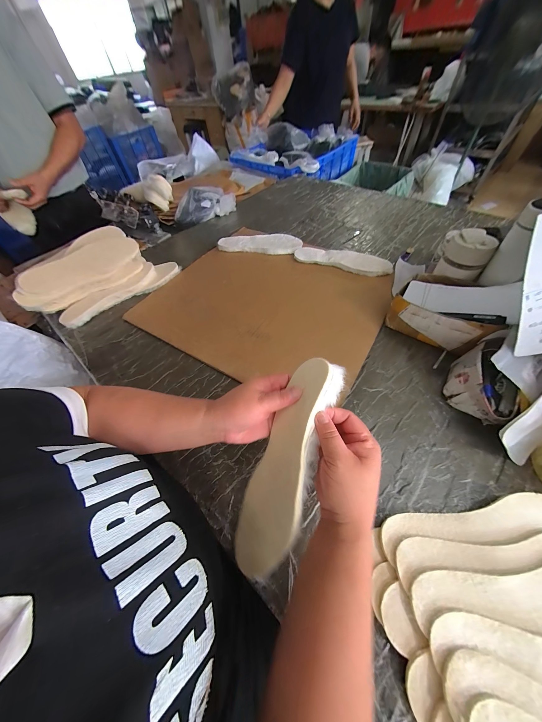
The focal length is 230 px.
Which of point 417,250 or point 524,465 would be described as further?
point 417,250

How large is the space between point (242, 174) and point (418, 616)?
1.590 m

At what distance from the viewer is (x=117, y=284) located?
25.11 inches

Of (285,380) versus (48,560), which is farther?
(285,380)

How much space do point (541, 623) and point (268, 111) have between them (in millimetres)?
2175

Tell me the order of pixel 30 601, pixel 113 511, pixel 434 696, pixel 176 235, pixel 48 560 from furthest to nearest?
1. pixel 176 235
2. pixel 434 696
3. pixel 113 511
4. pixel 48 560
5. pixel 30 601

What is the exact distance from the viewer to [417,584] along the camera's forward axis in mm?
265

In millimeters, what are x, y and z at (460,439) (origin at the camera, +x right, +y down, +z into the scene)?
(321, 133, 385)

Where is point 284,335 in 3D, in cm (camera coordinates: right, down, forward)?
(3.2, -6.2, 54.8)

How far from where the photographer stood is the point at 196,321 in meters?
0.583

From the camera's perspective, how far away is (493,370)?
405 millimetres

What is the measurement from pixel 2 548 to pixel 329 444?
250mm

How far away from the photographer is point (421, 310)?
45.5cm

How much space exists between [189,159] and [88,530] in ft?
5.749

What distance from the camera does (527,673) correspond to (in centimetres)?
22.1

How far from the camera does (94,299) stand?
2.037 ft

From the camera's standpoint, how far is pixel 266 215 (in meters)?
0.944

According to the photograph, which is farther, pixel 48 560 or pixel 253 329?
pixel 253 329

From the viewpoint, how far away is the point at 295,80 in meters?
1.384

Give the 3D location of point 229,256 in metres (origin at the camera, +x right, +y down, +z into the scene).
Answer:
(-0.138, -0.343, 0.750)

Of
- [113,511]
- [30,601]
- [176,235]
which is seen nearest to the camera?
[30,601]

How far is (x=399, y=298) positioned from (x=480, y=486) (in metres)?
0.352

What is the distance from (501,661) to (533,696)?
25mm
